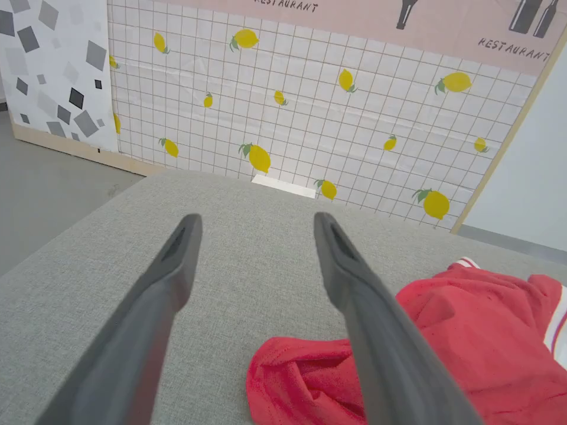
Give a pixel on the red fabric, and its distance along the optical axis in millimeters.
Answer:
[458, 330], 193 millimeters

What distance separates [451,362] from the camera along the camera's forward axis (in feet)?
0.59

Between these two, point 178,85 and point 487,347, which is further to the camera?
point 178,85

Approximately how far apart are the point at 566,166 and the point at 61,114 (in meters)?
1.81

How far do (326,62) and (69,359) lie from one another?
855 millimetres

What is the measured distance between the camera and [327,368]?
0.673ft

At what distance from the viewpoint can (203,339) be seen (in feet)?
0.76

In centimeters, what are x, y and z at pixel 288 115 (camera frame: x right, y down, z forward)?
(1.6, -30.2, 89.3)

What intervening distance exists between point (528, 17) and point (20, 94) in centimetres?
165.6

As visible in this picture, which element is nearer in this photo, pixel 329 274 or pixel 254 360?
pixel 329 274

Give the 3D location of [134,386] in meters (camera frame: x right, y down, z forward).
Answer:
(-0.029, 0.035, 0.054)

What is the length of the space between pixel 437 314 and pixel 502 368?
43 millimetres

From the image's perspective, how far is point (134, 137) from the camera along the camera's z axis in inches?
39.72

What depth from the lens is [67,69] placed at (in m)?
0.91

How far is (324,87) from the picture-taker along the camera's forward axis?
83.8cm

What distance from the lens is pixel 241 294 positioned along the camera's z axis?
276 mm

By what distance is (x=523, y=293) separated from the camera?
26.3 cm

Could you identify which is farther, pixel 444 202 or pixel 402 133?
pixel 444 202
